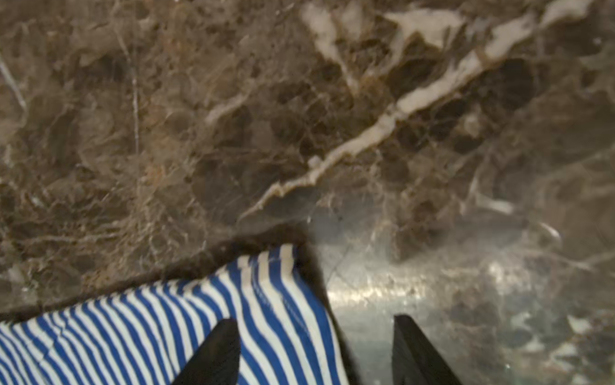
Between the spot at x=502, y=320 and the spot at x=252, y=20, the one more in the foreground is the spot at x=252, y=20.
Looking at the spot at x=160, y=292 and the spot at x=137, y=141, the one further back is the spot at x=160, y=292.
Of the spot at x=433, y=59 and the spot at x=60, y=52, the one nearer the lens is the spot at x=433, y=59.
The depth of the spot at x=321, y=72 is 91 millimeters.
